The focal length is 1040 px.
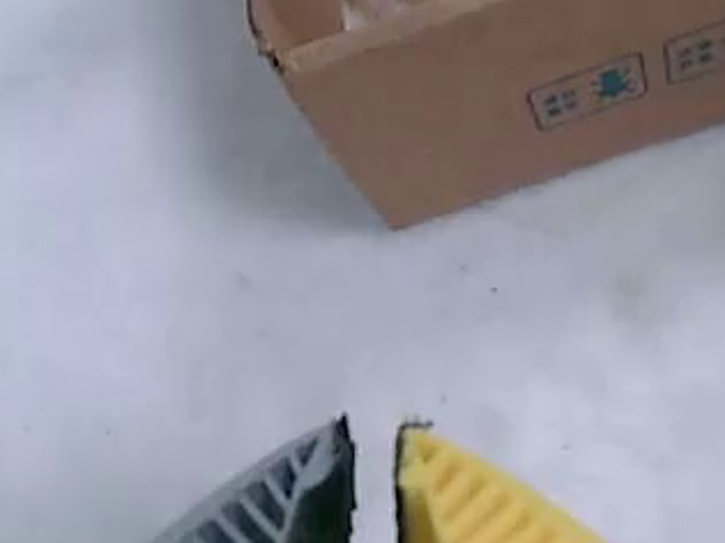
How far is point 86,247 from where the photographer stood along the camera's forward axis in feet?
0.674

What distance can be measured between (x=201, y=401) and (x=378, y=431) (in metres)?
0.033

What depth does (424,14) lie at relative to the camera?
139mm

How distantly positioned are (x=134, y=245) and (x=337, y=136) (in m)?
0.063

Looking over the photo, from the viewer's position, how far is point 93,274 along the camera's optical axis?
202 millimetres

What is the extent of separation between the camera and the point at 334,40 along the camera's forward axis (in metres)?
0.141

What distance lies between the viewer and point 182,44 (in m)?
0.219

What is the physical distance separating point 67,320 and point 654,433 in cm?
10.9

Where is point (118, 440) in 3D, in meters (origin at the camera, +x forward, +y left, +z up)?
(0.186, 0.043, -0.030)

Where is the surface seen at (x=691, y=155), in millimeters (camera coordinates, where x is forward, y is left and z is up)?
(176, -57, 20)

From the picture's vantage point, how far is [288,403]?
17.9 cm

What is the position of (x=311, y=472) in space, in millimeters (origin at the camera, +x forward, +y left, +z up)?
(115, 5, -22)

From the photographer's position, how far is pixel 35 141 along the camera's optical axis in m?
0.220

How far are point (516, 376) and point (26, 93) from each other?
125mm

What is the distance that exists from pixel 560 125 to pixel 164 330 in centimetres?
8.1

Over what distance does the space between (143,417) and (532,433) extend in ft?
0.227

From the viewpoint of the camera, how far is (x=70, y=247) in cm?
20.6

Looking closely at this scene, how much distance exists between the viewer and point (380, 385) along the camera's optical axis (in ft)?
0.576

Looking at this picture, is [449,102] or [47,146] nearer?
[449,102]
